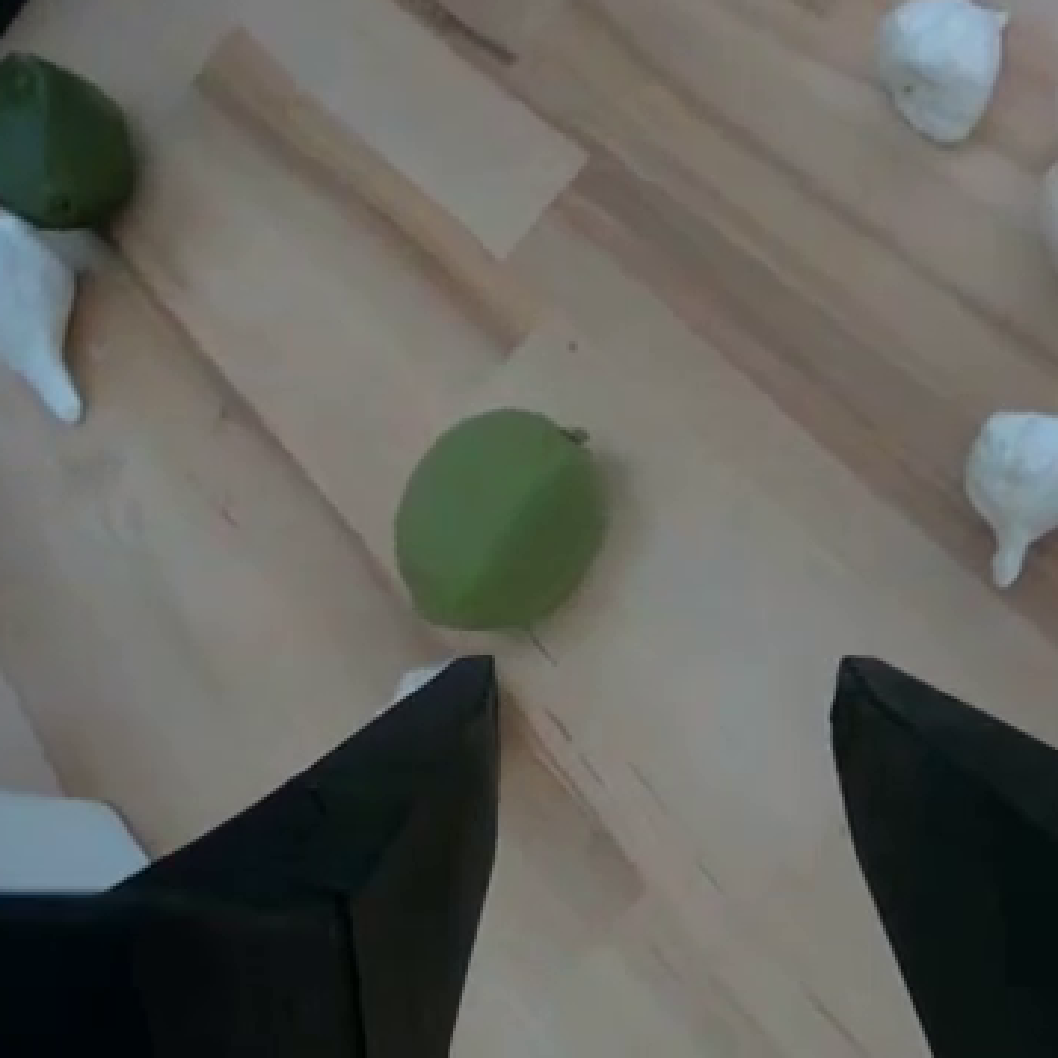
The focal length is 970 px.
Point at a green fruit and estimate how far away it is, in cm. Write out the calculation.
Position in the image: (502, 505)
Edges: (499, 410), (499, 626)
Size in the image = 626 - 410 = 216 px
True size ≈ 5.6 cm
Distance from the camera = focal length × true size / size in the image = 970 × 5.6 / 216 = 25.1 cm
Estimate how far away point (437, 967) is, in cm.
7.8
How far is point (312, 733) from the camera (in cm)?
29.1
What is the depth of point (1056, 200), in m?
0.21
